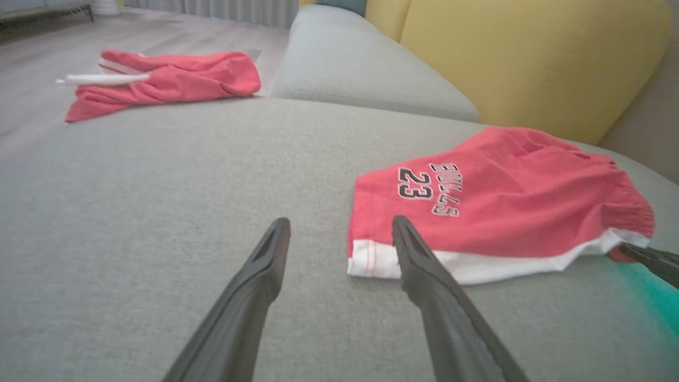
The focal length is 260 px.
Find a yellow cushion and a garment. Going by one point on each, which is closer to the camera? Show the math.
Yellow cushion: pixel (550, 61), depth ≈ 56.0 cm
Garment: pixel (142, 80), depth ≈ 34.8 cm
Compare the depths: 34.8 < 56.0
Closer to the camera: garment
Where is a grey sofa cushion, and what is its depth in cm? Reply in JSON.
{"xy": [347, 67], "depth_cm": 68.4}
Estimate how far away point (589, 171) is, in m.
0.248
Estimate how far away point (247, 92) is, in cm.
40.9
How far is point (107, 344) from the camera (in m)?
0.138
